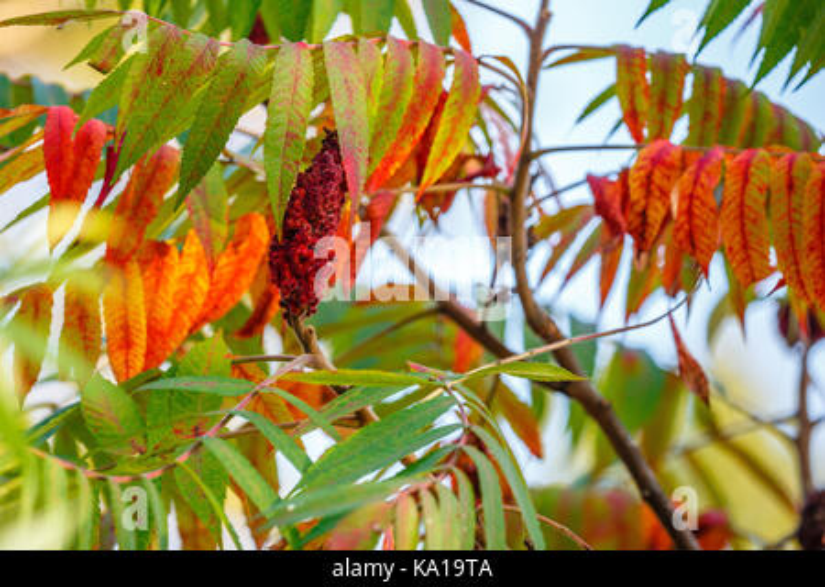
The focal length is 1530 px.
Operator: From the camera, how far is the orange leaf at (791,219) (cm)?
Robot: About 96.1 cm.
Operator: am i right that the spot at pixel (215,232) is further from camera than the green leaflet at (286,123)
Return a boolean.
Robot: True
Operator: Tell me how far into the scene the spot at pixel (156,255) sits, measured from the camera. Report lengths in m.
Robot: About 0.986 m.
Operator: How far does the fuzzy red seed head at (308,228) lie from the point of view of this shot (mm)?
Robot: About 865 mm.
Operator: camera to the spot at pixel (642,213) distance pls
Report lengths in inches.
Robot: About 38.6 in.
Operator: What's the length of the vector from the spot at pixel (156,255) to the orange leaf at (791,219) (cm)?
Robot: About 40.5 cm.
